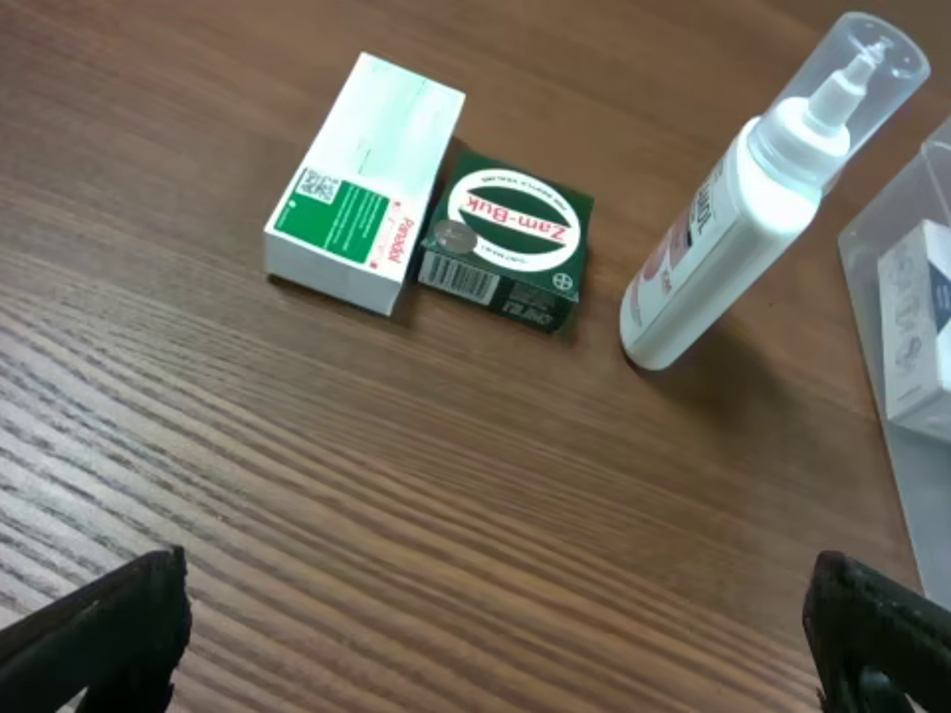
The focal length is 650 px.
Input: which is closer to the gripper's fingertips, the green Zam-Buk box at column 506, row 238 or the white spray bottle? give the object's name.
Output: The white spray bottle.
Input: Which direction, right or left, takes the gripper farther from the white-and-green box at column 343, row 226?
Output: Right.
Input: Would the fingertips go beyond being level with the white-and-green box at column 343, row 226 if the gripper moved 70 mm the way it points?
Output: No.
